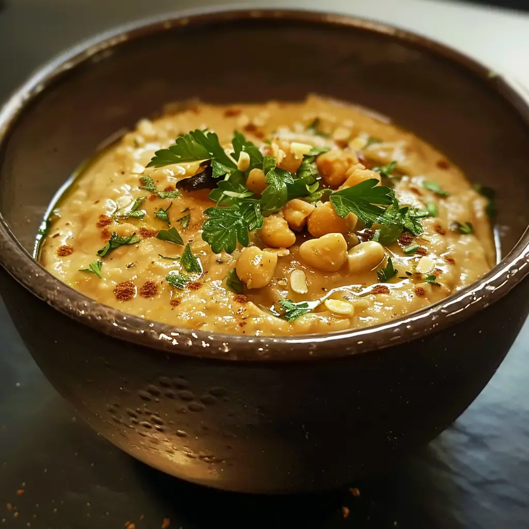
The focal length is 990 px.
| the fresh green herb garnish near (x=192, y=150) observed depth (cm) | 26.3 |
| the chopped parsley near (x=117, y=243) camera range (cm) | 24.6 |
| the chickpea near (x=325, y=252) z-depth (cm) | 23.5 |
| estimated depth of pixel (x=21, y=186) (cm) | 26.6 |
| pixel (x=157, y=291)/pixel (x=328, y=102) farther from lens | pixel (x=328, y=102) |
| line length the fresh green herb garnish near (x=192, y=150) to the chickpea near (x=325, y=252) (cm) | 5.2 |
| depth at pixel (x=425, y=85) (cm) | 31.4 |
